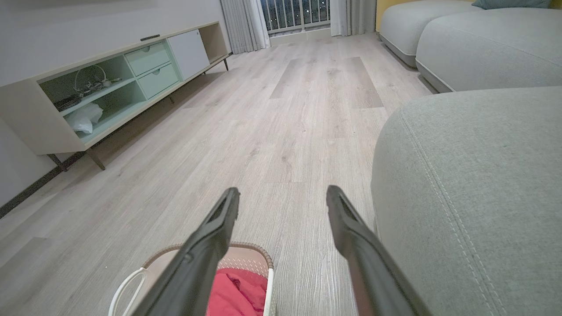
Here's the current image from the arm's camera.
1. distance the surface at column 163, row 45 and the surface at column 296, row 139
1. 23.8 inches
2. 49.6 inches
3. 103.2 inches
2.
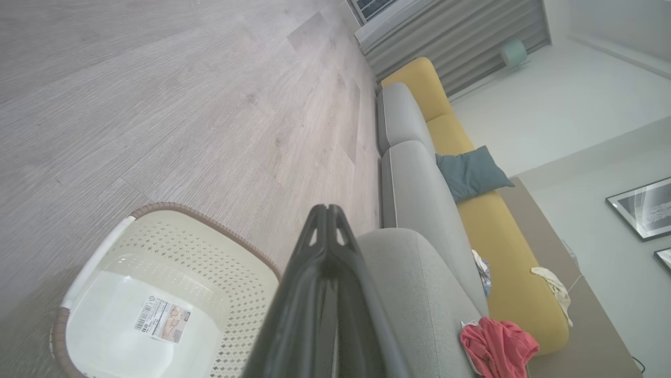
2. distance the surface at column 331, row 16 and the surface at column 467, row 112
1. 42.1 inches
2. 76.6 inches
2.
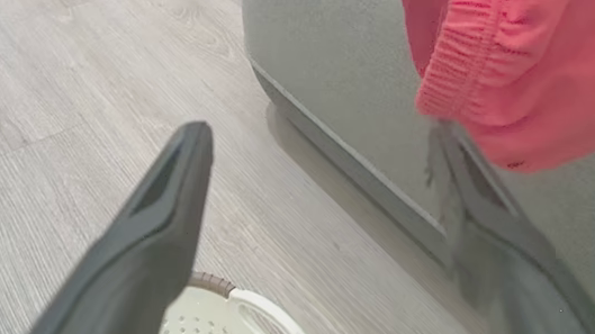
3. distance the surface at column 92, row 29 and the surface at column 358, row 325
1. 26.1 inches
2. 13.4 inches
1.
